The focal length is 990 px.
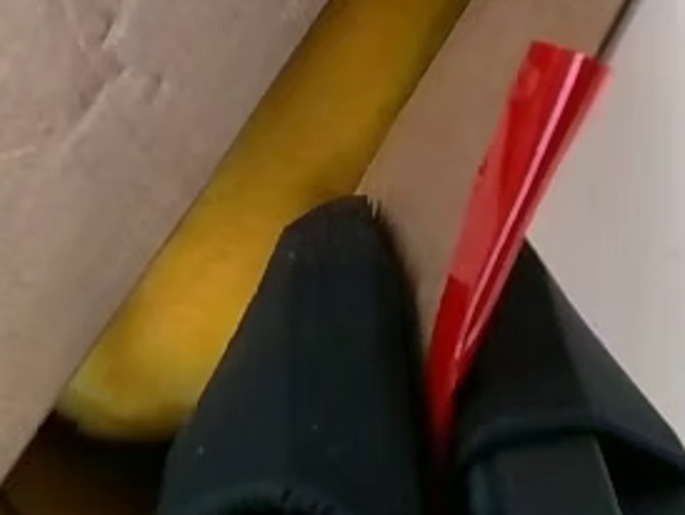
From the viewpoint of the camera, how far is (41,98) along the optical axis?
115 millimetres

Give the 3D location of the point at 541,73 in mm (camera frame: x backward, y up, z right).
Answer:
(-64, 12, 13)

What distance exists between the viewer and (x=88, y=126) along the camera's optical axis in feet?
0.372

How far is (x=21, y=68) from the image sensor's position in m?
0.116

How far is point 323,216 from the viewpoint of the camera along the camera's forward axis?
8.7 cm

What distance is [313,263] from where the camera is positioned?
0.074 m

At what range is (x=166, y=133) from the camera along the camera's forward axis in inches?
4.36

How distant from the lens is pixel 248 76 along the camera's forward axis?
10.8cm

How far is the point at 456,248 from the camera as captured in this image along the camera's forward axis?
0.068 metres

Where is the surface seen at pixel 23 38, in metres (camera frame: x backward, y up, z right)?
(-0.116, 0.026, -0.038)

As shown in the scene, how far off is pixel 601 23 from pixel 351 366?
0.028m

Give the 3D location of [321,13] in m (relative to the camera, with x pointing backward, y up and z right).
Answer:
(-0.109, 0.028, -0.002)

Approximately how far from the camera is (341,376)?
0.063 meters
